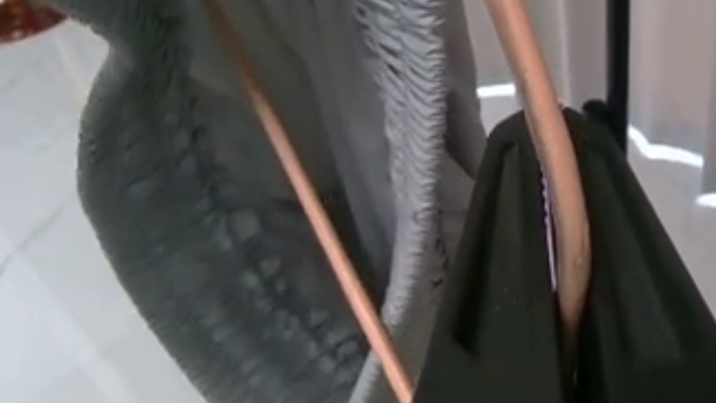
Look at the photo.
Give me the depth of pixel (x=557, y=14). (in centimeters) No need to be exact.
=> 164 cm
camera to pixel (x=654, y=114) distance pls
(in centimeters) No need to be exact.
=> 163 cm
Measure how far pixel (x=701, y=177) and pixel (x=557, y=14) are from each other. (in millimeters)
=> 511 mm
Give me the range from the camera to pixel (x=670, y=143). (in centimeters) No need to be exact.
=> 164 cm
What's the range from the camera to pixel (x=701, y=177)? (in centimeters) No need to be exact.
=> 153 cm
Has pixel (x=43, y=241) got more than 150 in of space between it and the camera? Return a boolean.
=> false
